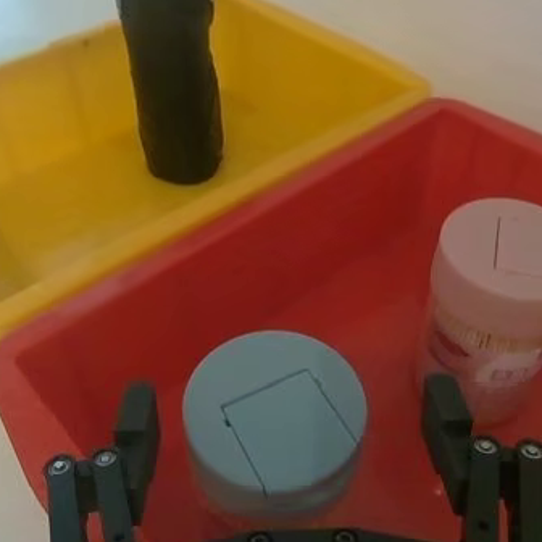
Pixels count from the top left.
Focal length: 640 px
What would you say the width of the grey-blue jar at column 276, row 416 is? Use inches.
It's about 1.9 inches across.

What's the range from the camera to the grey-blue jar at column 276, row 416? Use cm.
About 16.9 centimetres from the camera.

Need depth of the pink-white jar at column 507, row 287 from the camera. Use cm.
Maybe 20.4 centimetres.

